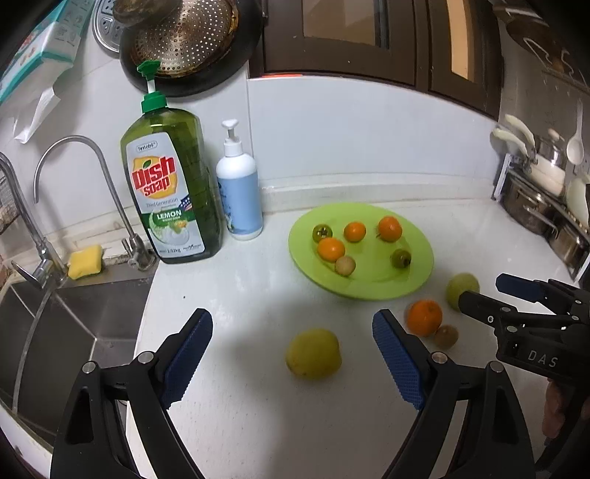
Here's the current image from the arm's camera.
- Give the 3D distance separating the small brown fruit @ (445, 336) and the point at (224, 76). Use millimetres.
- 449 mm
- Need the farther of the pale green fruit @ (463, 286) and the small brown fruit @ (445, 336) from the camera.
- The pale green fruit
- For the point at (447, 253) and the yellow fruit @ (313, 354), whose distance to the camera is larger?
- The point at (447, 253)
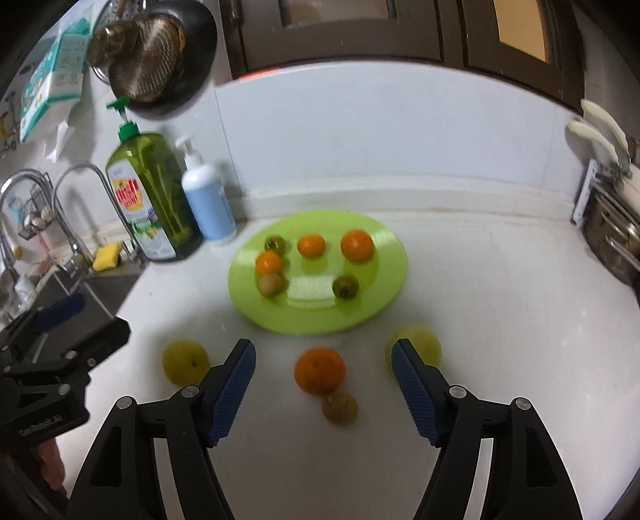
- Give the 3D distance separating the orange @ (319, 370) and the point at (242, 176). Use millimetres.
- 347 mm
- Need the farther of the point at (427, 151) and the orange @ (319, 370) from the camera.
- The point at (427, 151)
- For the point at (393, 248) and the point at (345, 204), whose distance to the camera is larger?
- The point at (345, 204)
